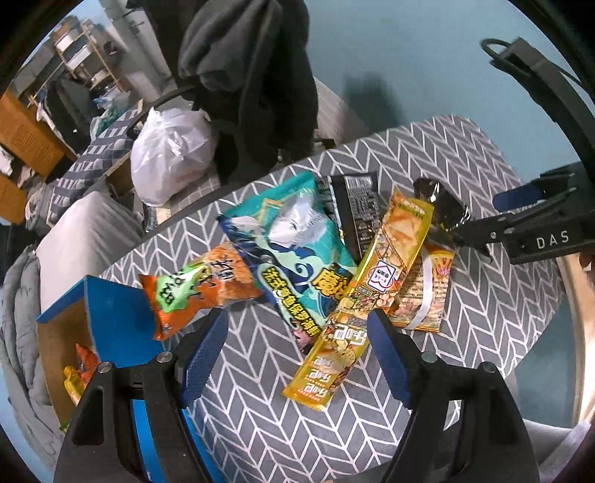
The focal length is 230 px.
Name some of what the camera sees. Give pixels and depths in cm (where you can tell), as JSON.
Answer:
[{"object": "white plastic bag", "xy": [171, 152], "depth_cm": 44.8}, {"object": "grey chevron table", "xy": [483, 308], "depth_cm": 19.7}, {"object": "grey bed", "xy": [81, 233]}, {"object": "orange-green bag", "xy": [196, 290], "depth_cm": 20.0}, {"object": "long yellow packet", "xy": [367, 297], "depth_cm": 17.4}, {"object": "black packet", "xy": [356, 211], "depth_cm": 22.2}]

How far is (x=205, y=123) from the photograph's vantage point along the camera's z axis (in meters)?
0.499

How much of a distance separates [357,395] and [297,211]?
0.195m

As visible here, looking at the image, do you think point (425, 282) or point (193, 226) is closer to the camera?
point (425, 282)

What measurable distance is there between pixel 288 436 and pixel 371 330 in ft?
0.612

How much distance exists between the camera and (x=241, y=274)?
0.672ft

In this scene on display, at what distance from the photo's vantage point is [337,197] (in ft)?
0.740

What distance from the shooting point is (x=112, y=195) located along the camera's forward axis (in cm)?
104.5

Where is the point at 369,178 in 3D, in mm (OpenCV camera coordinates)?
(78, -74, 223)

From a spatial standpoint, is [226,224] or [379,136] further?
[379,136]

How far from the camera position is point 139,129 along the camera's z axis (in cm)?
57.1

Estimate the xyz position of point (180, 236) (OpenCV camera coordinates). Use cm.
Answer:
(-15.4, -1.7, 27.7)

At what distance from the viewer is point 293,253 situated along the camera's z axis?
203 mm

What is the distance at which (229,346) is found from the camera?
226 mm

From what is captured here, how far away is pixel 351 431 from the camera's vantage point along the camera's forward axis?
0.589 feet

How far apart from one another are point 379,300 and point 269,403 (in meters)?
0.159

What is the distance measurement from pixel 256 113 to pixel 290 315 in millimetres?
302

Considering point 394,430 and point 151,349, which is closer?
point 394,430
